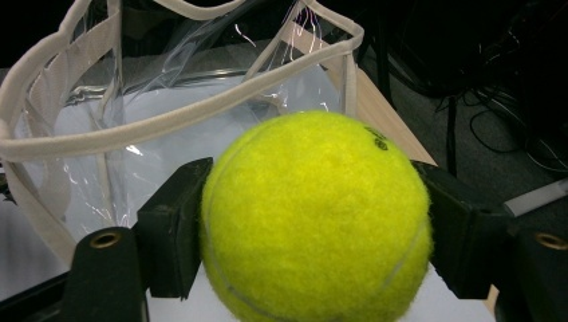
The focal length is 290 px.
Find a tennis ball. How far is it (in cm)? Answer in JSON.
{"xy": [316, 238], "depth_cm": 6.5}
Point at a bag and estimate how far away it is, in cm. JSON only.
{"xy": [134, 91], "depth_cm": 39.2}
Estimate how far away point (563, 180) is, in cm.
129.9
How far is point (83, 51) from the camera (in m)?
0.22
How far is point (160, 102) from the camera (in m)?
0.40
